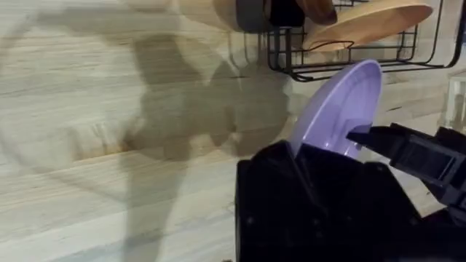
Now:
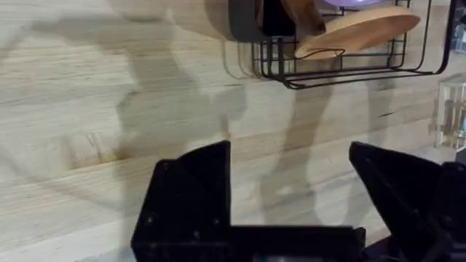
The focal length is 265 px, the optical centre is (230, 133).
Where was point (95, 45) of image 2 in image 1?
[100, 35]
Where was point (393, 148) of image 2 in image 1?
hidden
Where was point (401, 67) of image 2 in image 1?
[411, 60]
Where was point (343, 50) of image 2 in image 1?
[352, 42]
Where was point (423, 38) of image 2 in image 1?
[434, 31]
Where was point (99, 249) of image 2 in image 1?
[104, 240]
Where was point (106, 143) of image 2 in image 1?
[111, 134]
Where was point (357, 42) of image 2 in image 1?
[367, 34]
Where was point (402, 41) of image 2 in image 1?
[412, 34]
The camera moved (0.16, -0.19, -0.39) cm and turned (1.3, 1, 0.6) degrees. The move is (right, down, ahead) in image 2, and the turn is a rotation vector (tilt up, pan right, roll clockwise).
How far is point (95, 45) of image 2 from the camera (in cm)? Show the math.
In image 1: (100, 35)
Lens distortion: small
Corrected for the turn = (100, 35) rotated by (-1.3, -1, -0.6) degrees = (94, 42)
Parallax in y = 42 - 45 = -3 px, too small to triangulate
Depth by eye ≈ 35.0 cm
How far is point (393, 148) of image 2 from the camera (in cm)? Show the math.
In image 1: hidden, so can't triangulate
Depth by eye ≈ 67.8 cm
